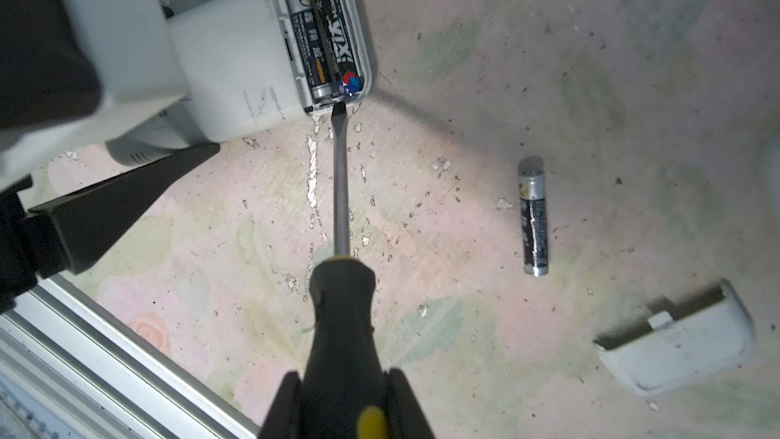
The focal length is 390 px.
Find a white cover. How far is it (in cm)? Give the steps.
Pixel: (676, 345)
Endpoints: (662, 311), (694, 380)
Size in the image = sqrt((694 - 662)^2 + (380 - 311)^2) = 76 px
Physical size ≈ 3.2 cm
Distance = focal length * physical size / size in the image = 390 * 3.2 / 76 = 16.4 cm
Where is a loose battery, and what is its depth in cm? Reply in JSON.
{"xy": [533, 221], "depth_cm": 16.1}
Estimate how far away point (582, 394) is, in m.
0.184
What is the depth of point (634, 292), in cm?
16.8
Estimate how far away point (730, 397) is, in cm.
17.0
